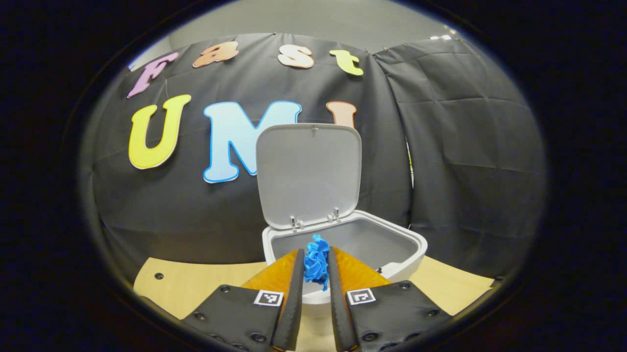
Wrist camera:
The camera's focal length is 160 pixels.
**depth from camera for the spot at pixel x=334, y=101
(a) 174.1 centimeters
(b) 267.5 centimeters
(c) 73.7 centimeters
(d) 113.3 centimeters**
c

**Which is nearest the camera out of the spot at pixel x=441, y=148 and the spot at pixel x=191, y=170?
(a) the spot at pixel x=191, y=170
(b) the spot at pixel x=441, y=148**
a

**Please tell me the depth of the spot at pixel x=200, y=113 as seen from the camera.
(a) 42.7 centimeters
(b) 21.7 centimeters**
a

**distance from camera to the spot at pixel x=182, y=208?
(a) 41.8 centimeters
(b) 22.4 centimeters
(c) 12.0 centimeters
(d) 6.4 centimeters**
a

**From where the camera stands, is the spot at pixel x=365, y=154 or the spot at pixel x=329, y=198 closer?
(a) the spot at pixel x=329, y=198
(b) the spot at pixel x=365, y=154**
a

